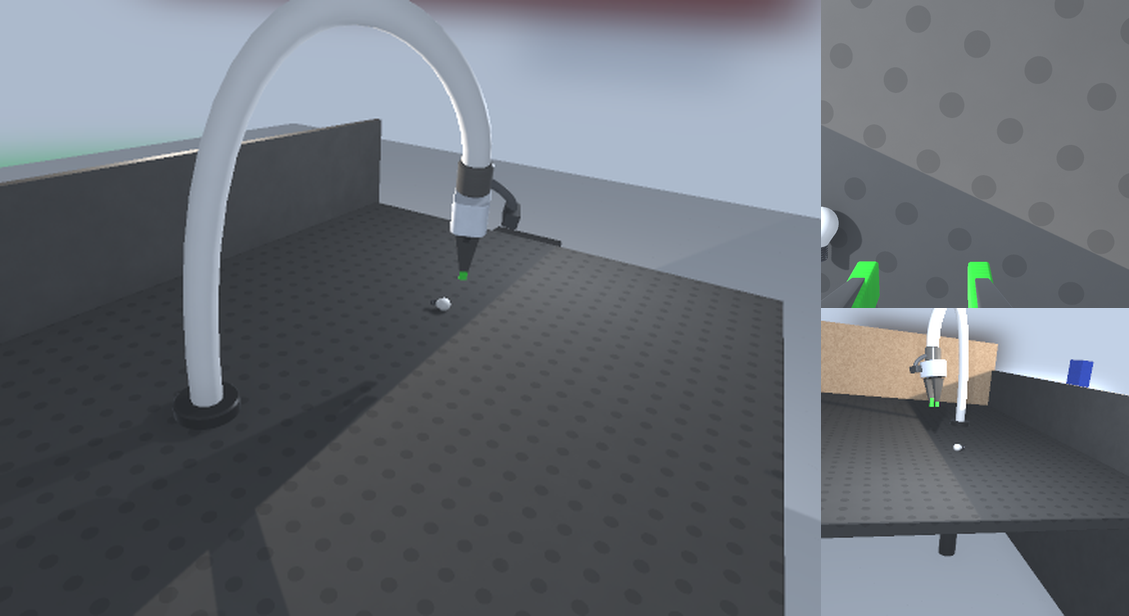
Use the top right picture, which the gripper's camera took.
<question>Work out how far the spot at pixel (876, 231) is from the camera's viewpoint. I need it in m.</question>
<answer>Approximately 0.262 m.</answer>
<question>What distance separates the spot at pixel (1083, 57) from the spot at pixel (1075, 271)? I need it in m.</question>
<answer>Approximately 0.143 m.</answer>
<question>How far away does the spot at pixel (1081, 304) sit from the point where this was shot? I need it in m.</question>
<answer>Approximately 0.251 m.</answer>
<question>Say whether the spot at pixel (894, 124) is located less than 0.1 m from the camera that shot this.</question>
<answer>No.</answer>
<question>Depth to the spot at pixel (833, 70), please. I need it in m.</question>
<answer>Approximately 0.246 m.</answer>
